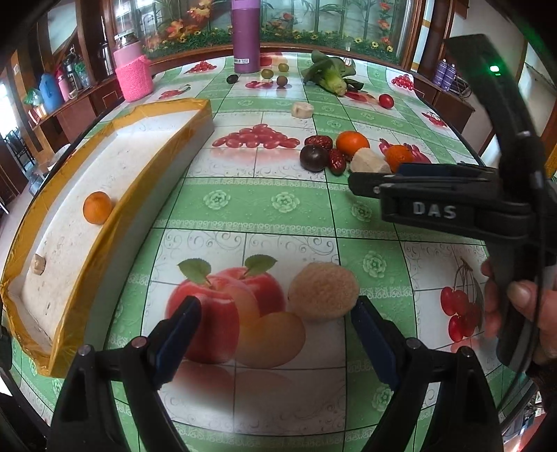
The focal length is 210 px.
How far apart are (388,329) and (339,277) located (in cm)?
4.0

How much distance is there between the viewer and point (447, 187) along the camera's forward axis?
71 millimetres

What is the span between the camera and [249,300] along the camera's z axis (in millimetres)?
131

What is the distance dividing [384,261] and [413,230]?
0.172 ft

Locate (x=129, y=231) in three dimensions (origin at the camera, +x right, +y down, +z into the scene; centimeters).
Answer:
(-10.0, -0.6, 12.3)

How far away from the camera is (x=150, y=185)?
136mm

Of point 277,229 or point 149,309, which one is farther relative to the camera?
point 277,229

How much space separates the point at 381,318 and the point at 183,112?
28.2 centimetres

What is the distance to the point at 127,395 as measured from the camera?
0.041 m

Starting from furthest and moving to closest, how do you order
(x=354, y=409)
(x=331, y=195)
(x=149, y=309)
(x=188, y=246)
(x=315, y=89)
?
(x=315, y=89), (x=331, y=195), (x=188, y=246), (x=149, y=309), (x=354, y=409)

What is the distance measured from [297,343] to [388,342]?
0.062 m

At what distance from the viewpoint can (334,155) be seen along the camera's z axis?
0.617 ft

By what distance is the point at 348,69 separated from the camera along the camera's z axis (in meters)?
0.316

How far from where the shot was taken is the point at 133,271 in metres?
0.136

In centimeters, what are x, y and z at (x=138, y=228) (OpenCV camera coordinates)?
(-10.0, -0.8, 13.5)

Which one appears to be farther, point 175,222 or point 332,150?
point 332,150

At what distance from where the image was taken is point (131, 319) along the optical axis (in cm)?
11.8

